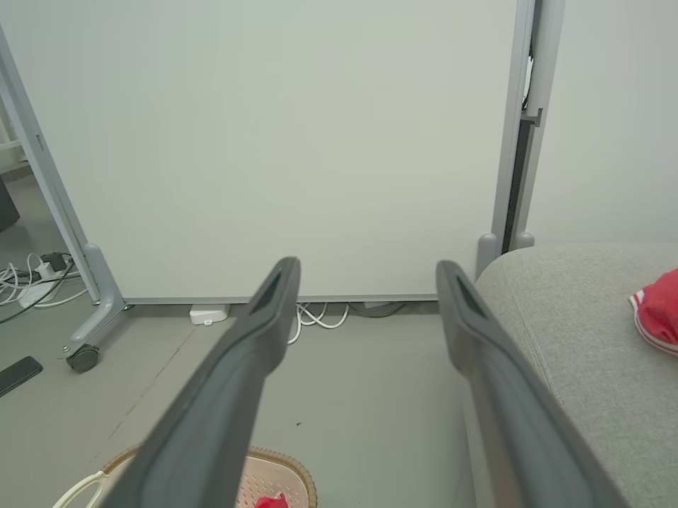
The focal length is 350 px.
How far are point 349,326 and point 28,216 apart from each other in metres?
2.021

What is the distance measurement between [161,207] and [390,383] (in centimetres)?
63.0

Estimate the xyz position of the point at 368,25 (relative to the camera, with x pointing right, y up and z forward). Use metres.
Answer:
(0.049, 0.389, 0.574)

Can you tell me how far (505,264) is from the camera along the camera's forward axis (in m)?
0.456

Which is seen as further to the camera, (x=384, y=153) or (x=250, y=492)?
(x=384, y=153)

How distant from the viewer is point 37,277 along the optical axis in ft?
3.994

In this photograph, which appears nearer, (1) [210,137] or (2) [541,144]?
(2) [541,144]

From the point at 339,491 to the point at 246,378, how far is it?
0.580 meters

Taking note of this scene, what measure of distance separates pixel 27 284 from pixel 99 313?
20.58 inches

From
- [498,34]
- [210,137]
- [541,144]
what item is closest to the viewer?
[498,34]

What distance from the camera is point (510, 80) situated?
0.580m

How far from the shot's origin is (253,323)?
0.082 meters

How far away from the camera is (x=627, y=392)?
0.237 meters

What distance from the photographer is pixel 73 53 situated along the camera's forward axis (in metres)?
0.665

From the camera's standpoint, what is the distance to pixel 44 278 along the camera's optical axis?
1.211 m

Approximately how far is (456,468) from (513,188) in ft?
1.753

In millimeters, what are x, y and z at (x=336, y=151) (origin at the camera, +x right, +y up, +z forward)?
(-4, 204, 686)

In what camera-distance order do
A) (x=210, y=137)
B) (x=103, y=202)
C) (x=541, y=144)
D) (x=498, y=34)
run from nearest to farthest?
(x=498, y=34)
(x=541, y=144)
(x=210, y=137)
(x=103, y=202)

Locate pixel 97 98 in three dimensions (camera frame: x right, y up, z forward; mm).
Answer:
(-474, 306, 702)

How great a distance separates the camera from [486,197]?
27.11 inches

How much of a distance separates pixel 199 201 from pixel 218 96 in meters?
0.229

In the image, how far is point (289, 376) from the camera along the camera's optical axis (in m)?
0.752
